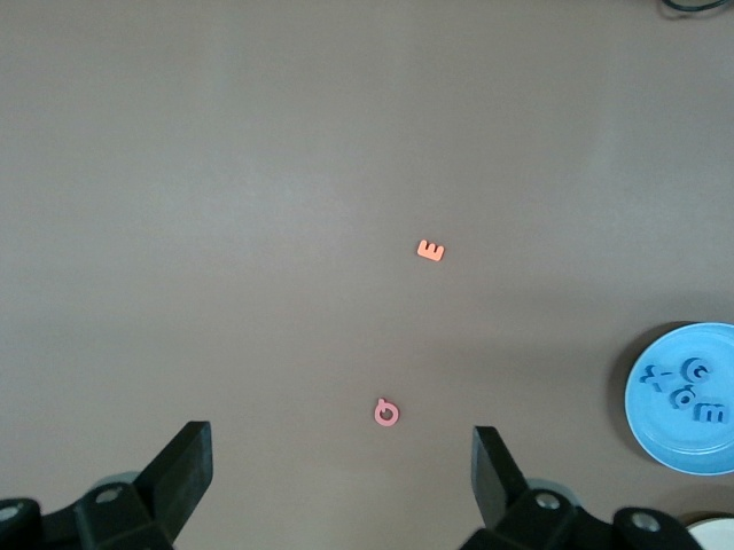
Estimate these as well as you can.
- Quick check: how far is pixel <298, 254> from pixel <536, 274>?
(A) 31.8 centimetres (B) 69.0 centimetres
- (A)
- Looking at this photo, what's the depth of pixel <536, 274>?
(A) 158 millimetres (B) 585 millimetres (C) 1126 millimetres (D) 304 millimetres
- (B)
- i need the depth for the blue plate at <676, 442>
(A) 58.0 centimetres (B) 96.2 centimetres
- (A)
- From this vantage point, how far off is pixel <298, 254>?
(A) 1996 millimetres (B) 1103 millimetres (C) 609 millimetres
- (C)
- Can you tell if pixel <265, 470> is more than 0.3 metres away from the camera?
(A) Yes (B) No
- (A)
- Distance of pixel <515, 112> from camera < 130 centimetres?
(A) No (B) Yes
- (B)
